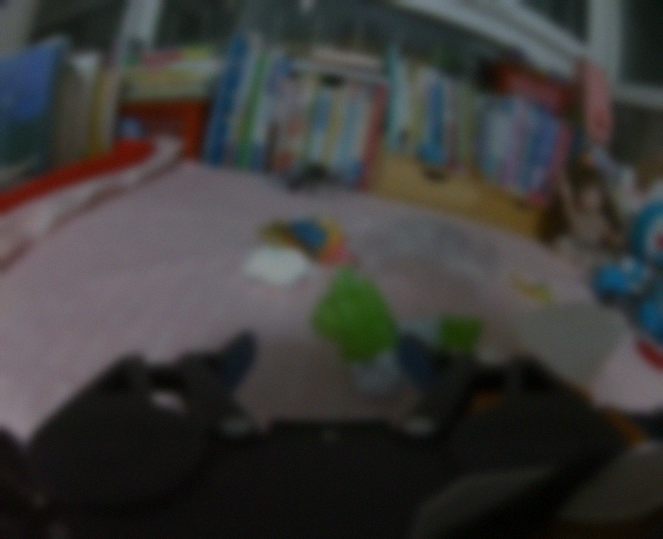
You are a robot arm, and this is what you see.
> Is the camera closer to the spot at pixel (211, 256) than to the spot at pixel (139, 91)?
yep
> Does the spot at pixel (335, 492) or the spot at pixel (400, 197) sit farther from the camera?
the spot at pixel (400, 197)
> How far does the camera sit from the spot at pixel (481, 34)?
59.8 cm
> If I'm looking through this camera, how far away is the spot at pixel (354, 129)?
60.2 cm
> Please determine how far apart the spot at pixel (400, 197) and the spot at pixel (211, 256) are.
45.5 cm
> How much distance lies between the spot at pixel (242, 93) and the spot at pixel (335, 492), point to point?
64.8 cm
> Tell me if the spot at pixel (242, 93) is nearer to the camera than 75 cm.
yep
